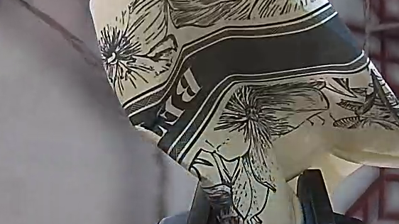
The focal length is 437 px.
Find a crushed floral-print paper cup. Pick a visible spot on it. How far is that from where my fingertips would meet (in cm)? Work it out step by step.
Where the fingertips would meet: pixel (256, 177), depth ~ 13.1 cm
Crushed floral-print paper cup: pixel (251, 51), depth ~ 9.5 cm
Forward = object depth - fingertip depth = 9.5 - 13.1 = -3.6 cm
Right of the fingertips ~ -0.1 cm
Down from the fingertips ~ -3.7 cm
Distance = sqrt(forward**2 + right**2 + down**2) = sqrt((-3.6)**2 + (-0.1)**2 + (-3.7)**2) = 5.2 cm
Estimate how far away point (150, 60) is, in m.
0.088
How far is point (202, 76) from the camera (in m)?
0.093
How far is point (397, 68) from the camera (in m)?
0.244
